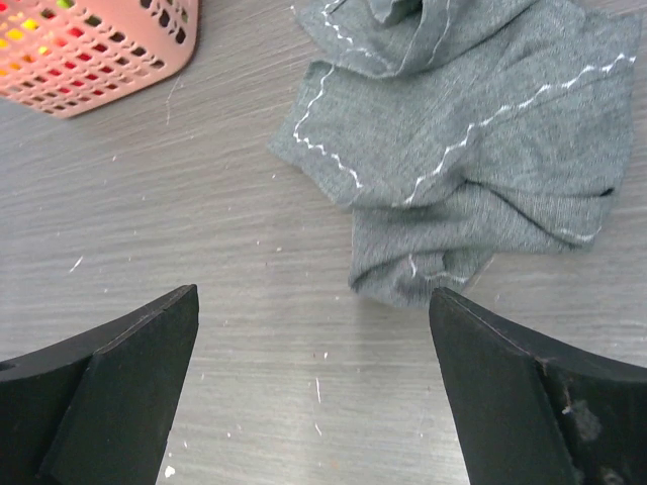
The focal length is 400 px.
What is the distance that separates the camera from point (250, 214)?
0.340m

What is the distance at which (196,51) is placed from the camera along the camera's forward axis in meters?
0.414

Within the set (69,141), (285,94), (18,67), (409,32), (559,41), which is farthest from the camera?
(69,141)

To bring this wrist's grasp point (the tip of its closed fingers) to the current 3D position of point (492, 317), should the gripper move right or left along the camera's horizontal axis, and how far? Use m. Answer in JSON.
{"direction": "right", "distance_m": 0.050}

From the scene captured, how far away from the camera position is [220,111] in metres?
0.380

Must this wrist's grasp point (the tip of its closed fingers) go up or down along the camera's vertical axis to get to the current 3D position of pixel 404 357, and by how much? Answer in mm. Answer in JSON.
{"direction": "down", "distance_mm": 55}

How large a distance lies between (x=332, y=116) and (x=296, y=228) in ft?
0.310

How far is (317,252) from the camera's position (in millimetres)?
305

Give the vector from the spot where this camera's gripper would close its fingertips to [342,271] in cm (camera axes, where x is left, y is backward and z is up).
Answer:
(-2.0, -14.4, 0.0)

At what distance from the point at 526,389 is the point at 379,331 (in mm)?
194

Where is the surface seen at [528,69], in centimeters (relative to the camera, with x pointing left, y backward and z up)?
(-11.5, -21.6, 9.8)

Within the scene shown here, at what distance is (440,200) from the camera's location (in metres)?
0.232

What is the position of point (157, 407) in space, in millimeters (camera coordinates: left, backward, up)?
(46, -112, -46)

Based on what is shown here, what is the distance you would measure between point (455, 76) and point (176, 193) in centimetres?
26.7

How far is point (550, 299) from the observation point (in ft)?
0.763

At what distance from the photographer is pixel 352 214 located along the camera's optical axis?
29.9 cm

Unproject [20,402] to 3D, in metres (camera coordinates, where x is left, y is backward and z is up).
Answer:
(0.047, -0.061, -0.024)

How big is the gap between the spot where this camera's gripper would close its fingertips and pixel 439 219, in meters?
0.121

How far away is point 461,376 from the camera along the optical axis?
0.117 metres

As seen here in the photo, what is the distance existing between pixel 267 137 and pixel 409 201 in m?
0.168

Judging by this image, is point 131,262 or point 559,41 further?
point 131,262

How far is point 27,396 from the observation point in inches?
2.48

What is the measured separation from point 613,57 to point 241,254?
0.277 meters

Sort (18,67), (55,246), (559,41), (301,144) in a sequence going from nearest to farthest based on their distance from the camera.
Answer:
(559,41), (301,144), (18,67), (55,246)

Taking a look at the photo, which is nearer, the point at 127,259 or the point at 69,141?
the point at 127,259

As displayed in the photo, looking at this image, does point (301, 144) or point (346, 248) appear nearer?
point (346, 248)

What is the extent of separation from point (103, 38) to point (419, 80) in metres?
0.283
